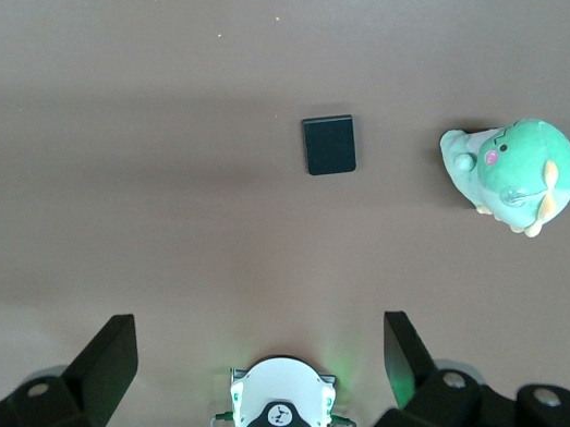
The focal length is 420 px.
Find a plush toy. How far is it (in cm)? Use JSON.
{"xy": [517, 171], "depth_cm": 45.1}
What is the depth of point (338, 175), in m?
0.639
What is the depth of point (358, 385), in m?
0.758
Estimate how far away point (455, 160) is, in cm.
54.1
